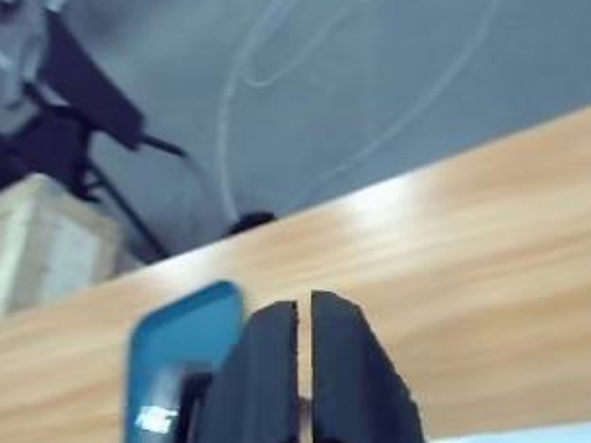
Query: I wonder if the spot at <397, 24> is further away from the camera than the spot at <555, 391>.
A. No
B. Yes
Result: B.
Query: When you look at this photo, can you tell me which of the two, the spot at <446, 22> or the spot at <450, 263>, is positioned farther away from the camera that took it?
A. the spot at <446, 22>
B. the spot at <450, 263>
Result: A.
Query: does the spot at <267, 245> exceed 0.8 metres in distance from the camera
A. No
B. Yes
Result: A.
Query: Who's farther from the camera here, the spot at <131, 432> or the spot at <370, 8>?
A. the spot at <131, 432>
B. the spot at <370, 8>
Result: B.
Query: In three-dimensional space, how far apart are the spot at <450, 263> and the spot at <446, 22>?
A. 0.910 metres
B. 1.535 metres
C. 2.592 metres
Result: B.
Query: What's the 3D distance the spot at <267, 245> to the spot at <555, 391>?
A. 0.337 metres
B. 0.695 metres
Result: A.
